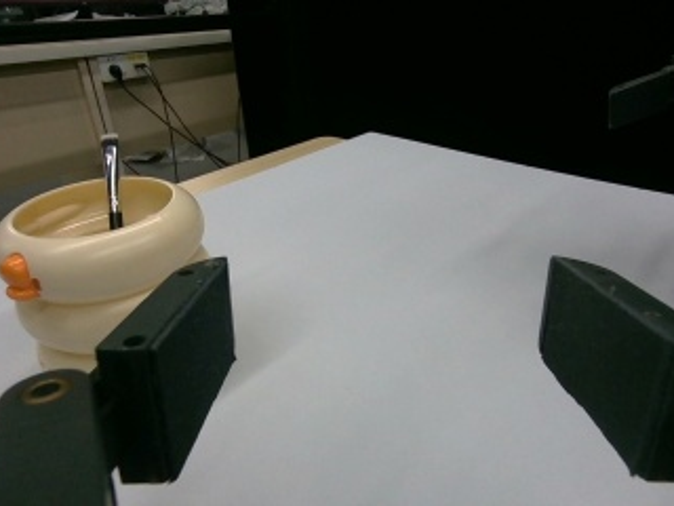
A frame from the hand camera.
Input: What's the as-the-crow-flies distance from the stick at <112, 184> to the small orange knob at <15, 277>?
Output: 8.1 cm
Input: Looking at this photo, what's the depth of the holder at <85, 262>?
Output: 20.9 cm
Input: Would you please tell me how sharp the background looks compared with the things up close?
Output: Slightly softer and dimmer
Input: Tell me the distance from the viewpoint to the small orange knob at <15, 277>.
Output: 20.8 cm
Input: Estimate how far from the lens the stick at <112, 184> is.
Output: 27.0 cm
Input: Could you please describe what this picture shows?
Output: Two dark gripper fingers are held open over a white tabletop, with a cream-coloured, rounded container holding a thin brush-like stick on the left and a cluttered desk area and black backdrop behind.
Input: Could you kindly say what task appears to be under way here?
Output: Unclear; the open gripper is holding nothing
